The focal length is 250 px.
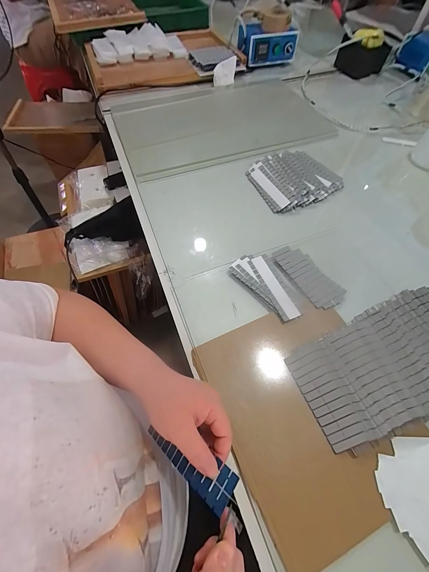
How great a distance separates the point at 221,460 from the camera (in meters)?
0.259

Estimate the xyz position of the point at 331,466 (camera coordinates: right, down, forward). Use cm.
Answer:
(14.3, 22.0, 30.7)

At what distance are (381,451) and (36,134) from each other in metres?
1.743

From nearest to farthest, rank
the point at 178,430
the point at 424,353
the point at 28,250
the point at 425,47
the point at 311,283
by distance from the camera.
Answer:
the point at 178,430 → the point at 424,353 → the point at 311,283 → the point at 425,47 → the point at 28,250

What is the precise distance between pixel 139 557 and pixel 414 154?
87.9cm

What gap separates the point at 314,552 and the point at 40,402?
0.323 m

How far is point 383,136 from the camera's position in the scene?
0.672 m

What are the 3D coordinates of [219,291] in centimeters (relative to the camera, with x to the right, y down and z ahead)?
(0.8, 0.9, 43.0)

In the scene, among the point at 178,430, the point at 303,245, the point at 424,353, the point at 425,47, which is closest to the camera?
the point at 178,430

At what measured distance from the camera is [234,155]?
0.607 m

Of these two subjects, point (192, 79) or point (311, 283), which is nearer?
point (311, 283)

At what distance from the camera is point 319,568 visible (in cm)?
26.4

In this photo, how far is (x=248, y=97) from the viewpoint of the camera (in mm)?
807

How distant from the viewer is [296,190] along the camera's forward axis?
52.7cm

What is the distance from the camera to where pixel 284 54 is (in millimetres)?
836

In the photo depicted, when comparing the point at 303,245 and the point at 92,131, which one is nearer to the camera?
the point at 303,245

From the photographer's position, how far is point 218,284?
0.436m

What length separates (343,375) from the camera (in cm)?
33.8

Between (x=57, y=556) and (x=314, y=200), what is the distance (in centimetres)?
60.9

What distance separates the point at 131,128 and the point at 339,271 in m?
0.609

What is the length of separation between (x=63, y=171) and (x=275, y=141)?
4.107 feet

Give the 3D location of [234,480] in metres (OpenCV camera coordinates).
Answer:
(0.019, 0.191, 0.246)

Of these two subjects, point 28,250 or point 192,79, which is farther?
point 28,250
